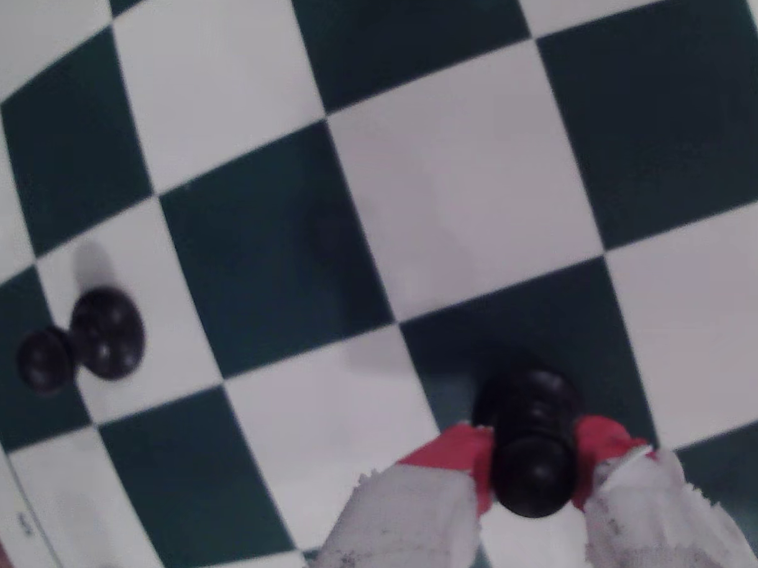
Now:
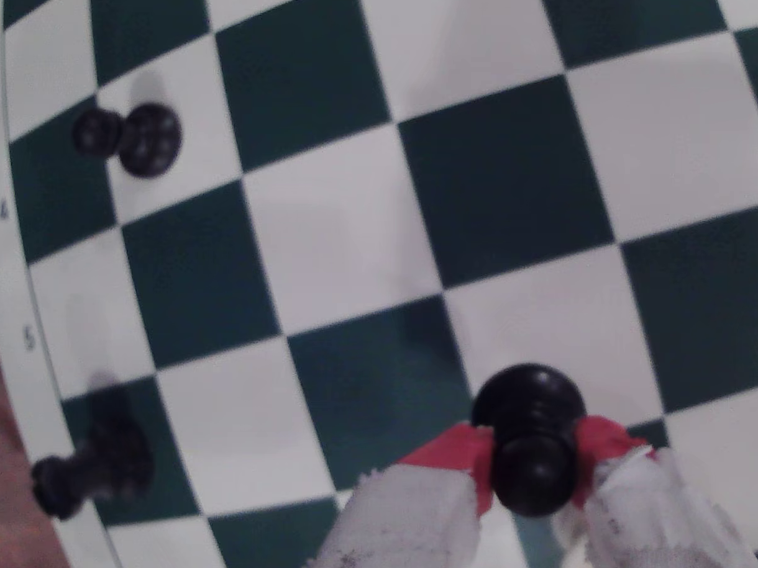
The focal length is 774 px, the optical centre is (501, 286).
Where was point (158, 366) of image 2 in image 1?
out of view
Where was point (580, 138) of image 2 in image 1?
[623, 340]
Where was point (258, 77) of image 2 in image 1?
[226, 266]
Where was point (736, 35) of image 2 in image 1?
out of view
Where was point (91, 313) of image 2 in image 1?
[86, 511]
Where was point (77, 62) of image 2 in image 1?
[12, 228]
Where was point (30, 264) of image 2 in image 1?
[9, 452]
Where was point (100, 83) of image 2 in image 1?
[43, 258]
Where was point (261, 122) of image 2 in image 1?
[238, 322]
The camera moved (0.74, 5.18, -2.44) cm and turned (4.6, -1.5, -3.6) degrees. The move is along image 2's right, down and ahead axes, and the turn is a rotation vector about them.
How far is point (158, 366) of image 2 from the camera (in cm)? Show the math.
In image 1: out of view, so can't triangulate
Depth by eye ≈ 16.8 cm
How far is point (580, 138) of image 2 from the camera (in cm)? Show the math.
In image 1: (623, 340)
Lens distortion: small
Without the rotation = (623, 340) rotated by (-4.6, 1.5, 3.6) degrees = (639, 412)
Disparity in y = 412 - 138 = 274 px
Pixels from centre = 412 - 286 = 126 px
Depth = (focal length × move down - pixels from centre × move ahead) / disparity = (774 × 5.18 - 126 × (-2.44)) / 274 = (4009.32 - (-307.44)) / 274 = 4316.76 / 274 = 15.8 cm
